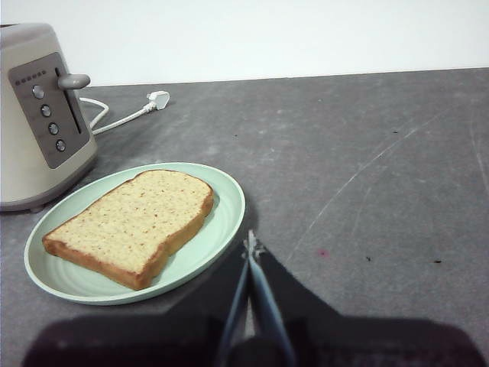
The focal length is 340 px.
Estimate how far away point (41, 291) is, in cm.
29.3
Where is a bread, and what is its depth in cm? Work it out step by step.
Location: (124, 236)
Edge pixels: (86, 267), (208, 185)
Apparent span = sqrt((208 - 86)^2 + (267 - 185)^2) = 147 px
Physical span ≈ 13.8 cm
Distance = focal length * physical span / apparent span = 340 * 13.8 / 147 = 31.9 cm
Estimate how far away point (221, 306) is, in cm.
8.3
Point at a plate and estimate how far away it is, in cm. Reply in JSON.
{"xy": [62, 278], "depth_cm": 29.4}
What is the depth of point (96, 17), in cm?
72.5
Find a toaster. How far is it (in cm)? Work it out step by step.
Location: (48, 145)
Edge pixels: (48, 25), (48, 200)
Apparent span = 200 - 25 = 175 px
Physical span ≈ 19.0 cm
Distance = focal length * physical span / apparent span = 340 * 19.0 / 175 = 36.9 cm
